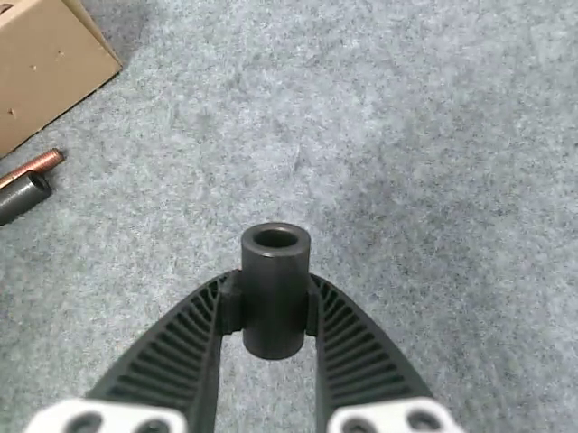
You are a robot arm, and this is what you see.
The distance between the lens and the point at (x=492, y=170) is 22 centimetres.
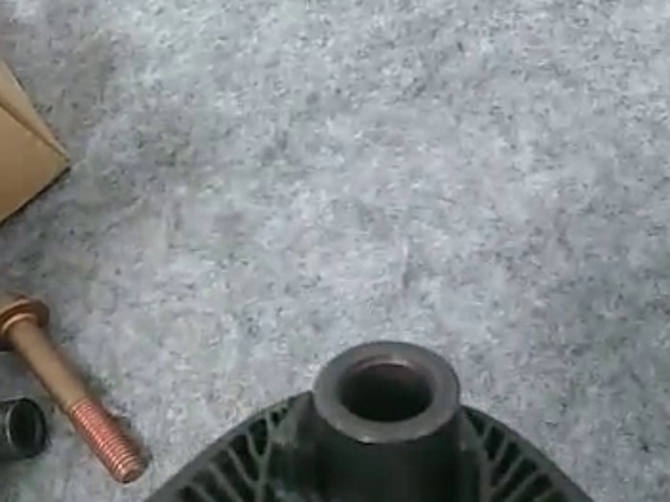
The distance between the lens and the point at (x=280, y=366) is 26 centimetres.
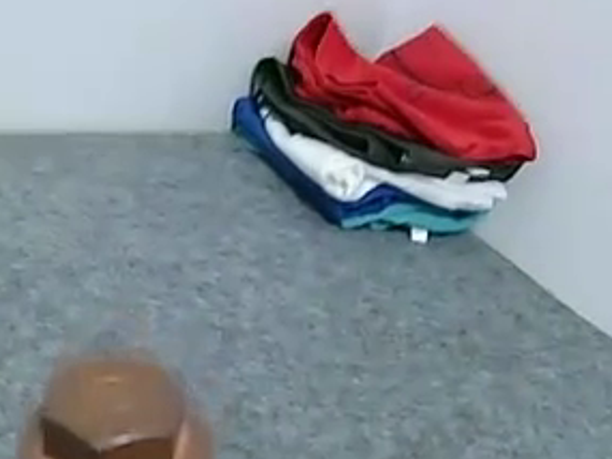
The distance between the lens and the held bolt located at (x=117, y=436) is 10 centimetres.
